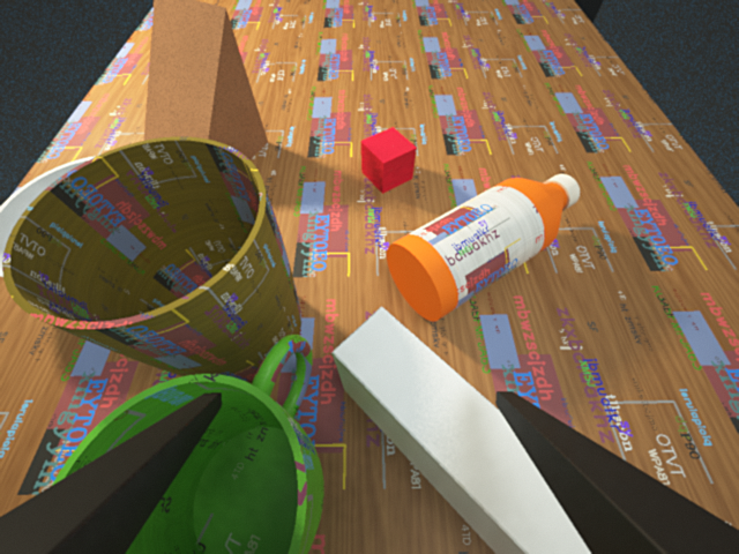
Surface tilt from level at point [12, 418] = 0 degrees
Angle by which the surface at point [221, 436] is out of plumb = 8 degrees
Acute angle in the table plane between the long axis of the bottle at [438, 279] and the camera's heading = 57 degrees
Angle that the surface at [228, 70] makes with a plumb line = 0 degrees
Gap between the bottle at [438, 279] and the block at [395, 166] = 8.1 cm
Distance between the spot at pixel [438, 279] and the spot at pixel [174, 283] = 19.4 cm
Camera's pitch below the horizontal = 59 degrees
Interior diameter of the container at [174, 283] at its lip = 10.6 cm
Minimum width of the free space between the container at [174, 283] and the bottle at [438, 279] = 7.4 cm
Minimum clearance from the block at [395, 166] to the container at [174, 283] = 13.3 cm
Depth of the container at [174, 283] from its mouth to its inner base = 12.9 cm
